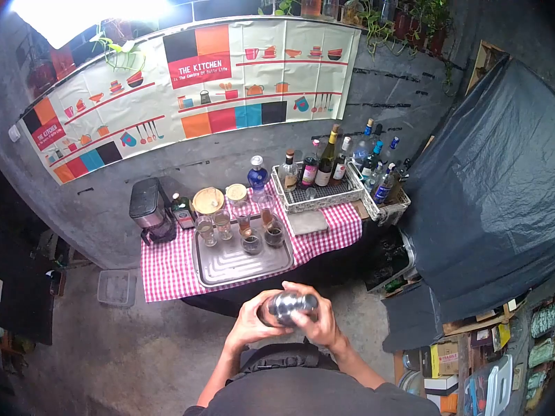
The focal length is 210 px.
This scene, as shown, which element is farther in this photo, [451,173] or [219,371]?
[451,173]

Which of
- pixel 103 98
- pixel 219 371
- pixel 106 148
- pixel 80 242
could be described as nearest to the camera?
pixel 219 371

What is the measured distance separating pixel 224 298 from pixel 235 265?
166 mm

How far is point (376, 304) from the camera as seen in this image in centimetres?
142.0

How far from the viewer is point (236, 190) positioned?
103.4cm

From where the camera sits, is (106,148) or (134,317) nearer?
(106,148)

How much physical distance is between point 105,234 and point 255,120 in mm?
1093

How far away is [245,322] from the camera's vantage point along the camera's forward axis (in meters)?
0.396

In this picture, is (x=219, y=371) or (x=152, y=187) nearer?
(x=219, y=371)

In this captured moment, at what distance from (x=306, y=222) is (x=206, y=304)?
0.588 m

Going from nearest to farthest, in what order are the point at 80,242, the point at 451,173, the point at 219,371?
the point at 219,371, the point at 451,173, the point at 80,242

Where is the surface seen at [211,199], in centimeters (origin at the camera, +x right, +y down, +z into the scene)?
(-31.9, -4.0, 100.6)

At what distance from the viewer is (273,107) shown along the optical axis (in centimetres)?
79.9

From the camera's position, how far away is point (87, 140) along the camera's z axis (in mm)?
589

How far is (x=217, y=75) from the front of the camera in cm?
61.7

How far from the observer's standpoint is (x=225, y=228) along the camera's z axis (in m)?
0.873

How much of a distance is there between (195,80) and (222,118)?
0.203 meters

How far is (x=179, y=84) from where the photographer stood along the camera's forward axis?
597 mm

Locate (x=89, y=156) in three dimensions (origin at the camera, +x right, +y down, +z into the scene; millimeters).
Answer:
(-819, -227, 639)

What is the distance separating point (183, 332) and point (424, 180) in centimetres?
181.7

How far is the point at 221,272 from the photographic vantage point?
0.858 metres

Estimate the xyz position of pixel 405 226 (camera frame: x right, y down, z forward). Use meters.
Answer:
(0.754, 0.108, 1.095)

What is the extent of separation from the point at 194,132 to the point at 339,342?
0.845 metres
